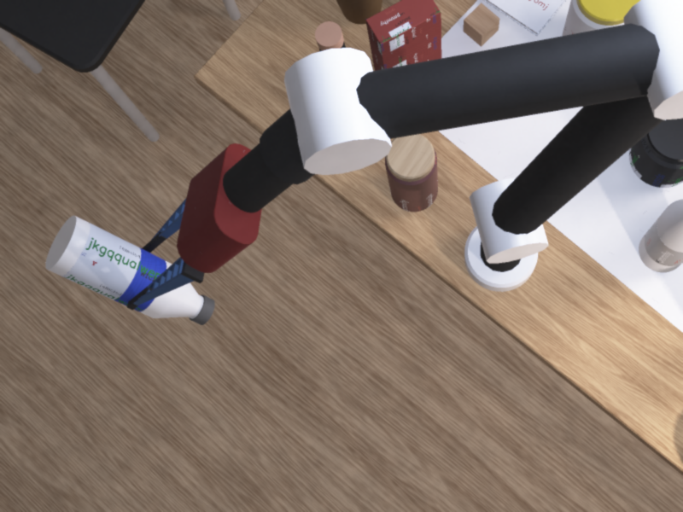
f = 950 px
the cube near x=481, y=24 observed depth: 1310 millimetres
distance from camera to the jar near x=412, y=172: 1156 millimetres
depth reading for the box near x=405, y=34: 1173 millimetres
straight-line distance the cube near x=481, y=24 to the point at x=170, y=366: 1262 millimetres
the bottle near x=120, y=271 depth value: 936 millimetres
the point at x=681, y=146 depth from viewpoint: 1169 millimetres
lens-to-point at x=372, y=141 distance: 738 millimetres
